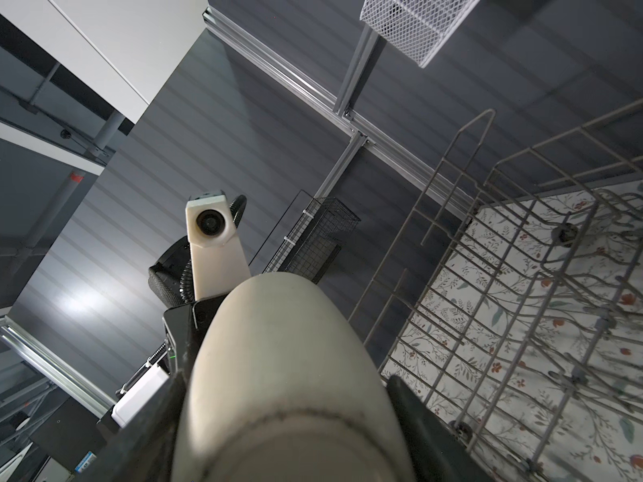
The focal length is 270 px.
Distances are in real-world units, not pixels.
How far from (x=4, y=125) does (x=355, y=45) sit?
6.518ft

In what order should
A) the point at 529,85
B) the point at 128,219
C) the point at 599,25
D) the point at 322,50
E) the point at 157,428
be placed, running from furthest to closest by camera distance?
the point at 128,219 > the point at 322,50 > the point at 529,85 > the point at 599,25 > the point at 157,428

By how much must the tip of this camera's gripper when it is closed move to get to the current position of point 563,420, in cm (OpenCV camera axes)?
(29.1, 14.6, 26.5)

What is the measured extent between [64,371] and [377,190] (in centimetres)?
101.3

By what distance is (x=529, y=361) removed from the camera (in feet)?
1.419

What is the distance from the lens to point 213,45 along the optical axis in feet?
2.480

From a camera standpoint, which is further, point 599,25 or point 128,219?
point 128,219

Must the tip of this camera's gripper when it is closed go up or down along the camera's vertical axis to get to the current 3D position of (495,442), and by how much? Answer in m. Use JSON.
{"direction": "down", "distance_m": 0.204}

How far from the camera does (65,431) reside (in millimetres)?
705

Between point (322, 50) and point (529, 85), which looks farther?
point (322, 50)

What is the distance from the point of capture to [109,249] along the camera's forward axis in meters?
0.706

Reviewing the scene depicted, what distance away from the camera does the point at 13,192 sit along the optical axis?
1.876 m

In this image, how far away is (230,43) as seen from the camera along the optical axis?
2.474 ft

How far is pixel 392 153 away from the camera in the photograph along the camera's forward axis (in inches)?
32.00

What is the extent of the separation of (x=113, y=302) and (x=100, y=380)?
0.690ft

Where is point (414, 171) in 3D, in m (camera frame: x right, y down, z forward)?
(0.260, -0.190, 0.819)

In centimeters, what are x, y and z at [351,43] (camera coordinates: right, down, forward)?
(6.1, -39.9, 58.7)

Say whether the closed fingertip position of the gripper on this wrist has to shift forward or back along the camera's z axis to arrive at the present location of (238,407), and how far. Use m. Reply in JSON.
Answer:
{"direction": "back", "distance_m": 0.033}

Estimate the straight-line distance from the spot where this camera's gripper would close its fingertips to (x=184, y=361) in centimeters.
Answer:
7.5

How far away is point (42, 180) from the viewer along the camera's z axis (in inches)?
78.07

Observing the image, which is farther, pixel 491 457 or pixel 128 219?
pixel 128 219

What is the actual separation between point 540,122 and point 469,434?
0.484m

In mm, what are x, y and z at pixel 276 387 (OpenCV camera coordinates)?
(-11, 33, 65)

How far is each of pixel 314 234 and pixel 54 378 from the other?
80.9cm

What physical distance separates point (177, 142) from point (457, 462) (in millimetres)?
870

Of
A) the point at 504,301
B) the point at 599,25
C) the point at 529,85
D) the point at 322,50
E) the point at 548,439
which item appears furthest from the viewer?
the point at 322,50

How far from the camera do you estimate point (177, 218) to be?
73.6cm
